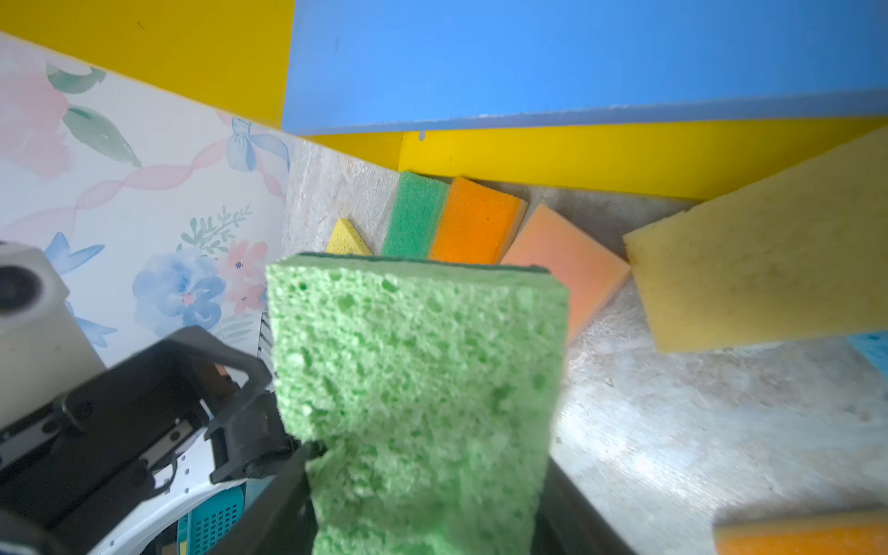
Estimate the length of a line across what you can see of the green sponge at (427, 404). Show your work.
Real size: about 6.7 cm
Endpoints: (279, 404), (554, 404)
Size in pixels = 554 - 279 = 275 px
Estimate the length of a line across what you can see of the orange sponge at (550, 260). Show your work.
Real size: about 7.2 cm
Endpoints: (519, 233), (602, 306)
Size in pixels = sqrt((602 - 519)^2 + (306 - 233)^2) = 111 px
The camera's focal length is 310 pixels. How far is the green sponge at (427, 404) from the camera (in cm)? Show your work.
Depth = focal length * real size / size in pixels = 310 * 6.7 / 275 = 7.6 cm
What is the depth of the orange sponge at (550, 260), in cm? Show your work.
Depth = focal length * real size / size in pixels = 310 * 7.2 / 111 = 20.1 cm
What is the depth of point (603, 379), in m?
0.218
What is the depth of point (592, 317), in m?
0.205
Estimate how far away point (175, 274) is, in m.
0.545
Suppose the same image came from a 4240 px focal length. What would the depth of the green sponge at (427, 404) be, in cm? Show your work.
Depth = focal length * real size / size in pixels = 4240 * 6.7 / 275 = 103.3 cm
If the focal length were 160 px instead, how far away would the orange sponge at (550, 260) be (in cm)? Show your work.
Depth = focal length * real size / size in pixels = 160 * 7.2 / 111 = 10.4 cm
